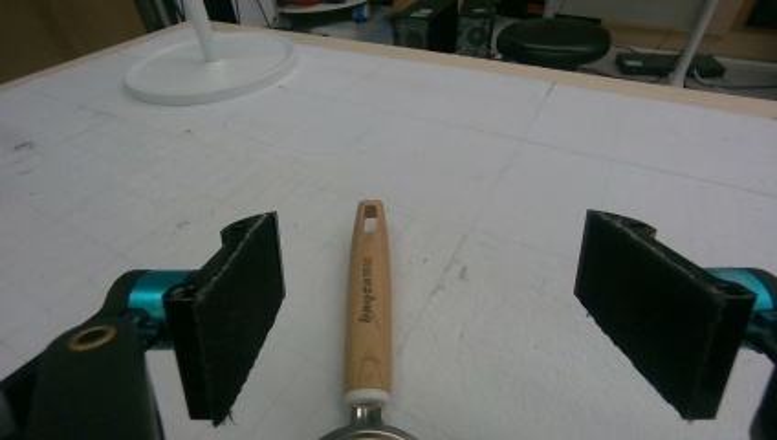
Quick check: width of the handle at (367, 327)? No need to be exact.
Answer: 2 centimeters
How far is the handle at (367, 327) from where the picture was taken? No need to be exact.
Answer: 19 centimeters
